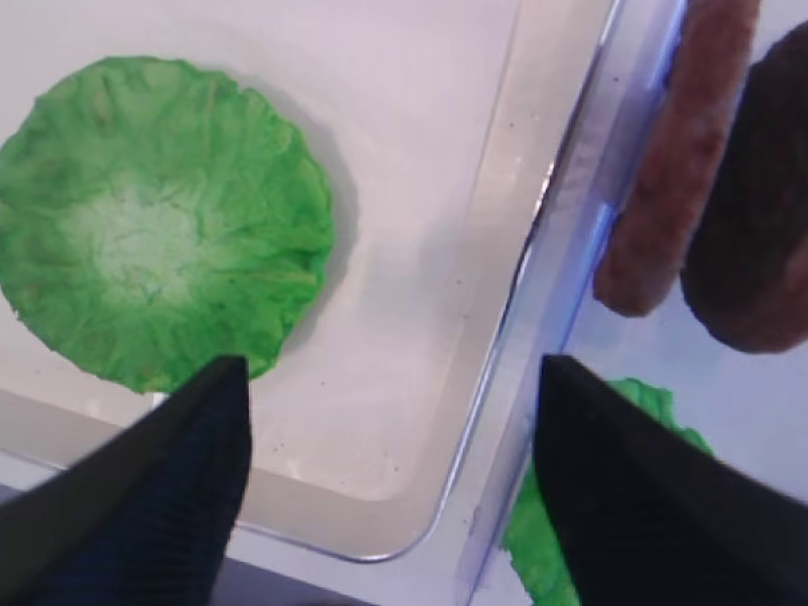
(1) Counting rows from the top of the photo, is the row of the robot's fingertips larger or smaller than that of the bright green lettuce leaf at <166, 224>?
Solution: Larger
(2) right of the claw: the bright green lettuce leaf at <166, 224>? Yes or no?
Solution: No
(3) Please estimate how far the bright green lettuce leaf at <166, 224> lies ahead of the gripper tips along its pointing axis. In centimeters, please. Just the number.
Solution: 11.5
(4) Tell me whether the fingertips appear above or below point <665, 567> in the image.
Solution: Above
